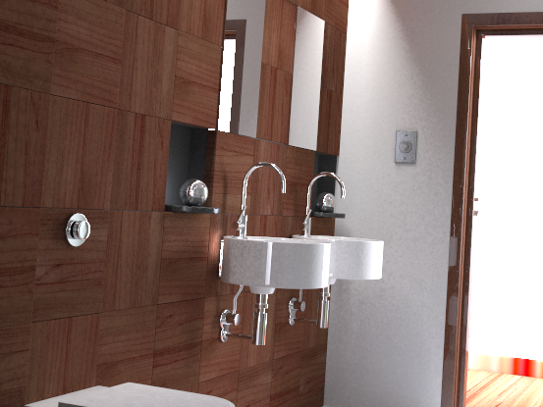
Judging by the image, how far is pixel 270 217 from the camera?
6.03 feet

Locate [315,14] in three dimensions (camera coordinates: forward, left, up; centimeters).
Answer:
(180, -9, 40)

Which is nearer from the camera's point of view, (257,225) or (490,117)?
(490,117)

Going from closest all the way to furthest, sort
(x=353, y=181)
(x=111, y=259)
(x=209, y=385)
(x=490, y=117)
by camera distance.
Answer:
(x=490, y=117) → (x=353, y=181) → (x=209, y=385) → (x=111, y=259)

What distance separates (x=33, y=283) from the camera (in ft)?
6.90

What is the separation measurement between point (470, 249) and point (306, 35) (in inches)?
22.1

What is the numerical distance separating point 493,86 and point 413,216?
0.97 ft

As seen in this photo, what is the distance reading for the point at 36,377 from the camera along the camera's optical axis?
2.09 metres

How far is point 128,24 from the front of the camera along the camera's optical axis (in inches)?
79.2

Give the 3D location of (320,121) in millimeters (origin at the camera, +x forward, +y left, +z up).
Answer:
(1793, -102, 171)

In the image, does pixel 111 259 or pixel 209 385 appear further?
pixel 111 259

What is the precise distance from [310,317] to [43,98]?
0.85 m

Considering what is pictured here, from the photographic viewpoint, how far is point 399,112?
172 centimetres

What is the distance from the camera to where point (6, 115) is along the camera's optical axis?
2.16 metres

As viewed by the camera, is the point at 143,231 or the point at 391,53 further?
the point at 143,231

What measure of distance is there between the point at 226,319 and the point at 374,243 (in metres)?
0.37

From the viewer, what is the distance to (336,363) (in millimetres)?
1762

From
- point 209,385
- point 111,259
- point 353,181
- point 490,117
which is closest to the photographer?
point 490,117

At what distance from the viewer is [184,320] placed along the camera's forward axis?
1.92 meters

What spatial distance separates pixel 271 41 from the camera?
6.06ft

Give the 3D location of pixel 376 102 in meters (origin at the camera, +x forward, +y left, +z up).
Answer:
(1.74, -0.21, 0.20)

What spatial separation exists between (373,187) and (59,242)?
2.56 ft

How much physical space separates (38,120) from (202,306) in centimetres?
62
